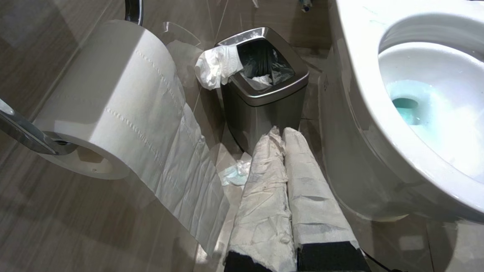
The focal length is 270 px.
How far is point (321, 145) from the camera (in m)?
0.890
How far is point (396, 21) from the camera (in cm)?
51.7
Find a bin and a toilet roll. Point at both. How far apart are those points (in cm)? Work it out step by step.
Bin: pixel (260, 108), depth ≈ 64.3 cm
Toilet roll: pixel (115, 110), depth ≈ 17.4 cm
Difference across the image ≈ 13.4 cm
Depth difference = 64.3 − 17.4 = 46.9 cm
Distance = √(difference across the image² + depth difference²) = √(13.4² + 46.9²) = 48.8 cm
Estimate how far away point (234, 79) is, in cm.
63.3
